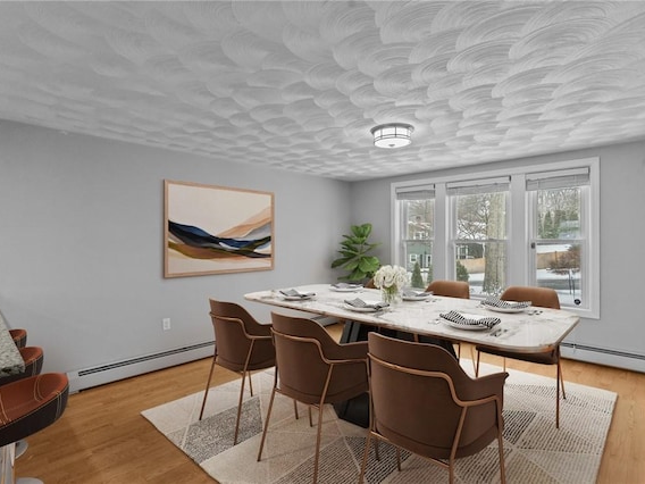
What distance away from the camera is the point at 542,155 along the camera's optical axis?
4.08 meters

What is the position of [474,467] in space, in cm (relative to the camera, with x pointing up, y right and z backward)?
(-129, 87, -210)

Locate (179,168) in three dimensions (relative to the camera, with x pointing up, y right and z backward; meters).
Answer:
(0.77, -1.50, -3.92)

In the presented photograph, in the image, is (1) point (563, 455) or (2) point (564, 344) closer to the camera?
(1) point (563, 455)

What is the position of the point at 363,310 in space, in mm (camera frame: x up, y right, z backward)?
(-445, 270, -2390)

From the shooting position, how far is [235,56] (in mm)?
1919

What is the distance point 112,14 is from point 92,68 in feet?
2.06

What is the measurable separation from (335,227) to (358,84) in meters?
3.55

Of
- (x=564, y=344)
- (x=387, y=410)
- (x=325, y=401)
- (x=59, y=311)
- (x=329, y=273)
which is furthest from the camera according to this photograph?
(x=329, y=273)

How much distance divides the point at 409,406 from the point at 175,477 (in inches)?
57.0

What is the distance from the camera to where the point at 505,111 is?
2744 millimetres

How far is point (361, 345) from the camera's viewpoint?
6.74 feet

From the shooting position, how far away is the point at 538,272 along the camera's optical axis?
4218 mm

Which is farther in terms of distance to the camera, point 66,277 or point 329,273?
point 329,273

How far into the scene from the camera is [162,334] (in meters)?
3.81

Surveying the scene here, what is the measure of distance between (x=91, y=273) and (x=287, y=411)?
2.13 metres

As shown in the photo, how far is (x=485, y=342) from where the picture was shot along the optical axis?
1724 millimetres

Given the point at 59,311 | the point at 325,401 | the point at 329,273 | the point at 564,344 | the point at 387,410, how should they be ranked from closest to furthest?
the point at 387,410, the point at 325,401, the point at 59,311, the point at 564,344, the point at 329,273

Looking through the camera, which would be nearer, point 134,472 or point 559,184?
point 134,472

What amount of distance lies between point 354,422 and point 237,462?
2.75 ft

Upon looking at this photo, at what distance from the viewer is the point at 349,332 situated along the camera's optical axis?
2.83 metres

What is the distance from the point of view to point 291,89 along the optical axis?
236cm

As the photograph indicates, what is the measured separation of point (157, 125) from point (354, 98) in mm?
1677
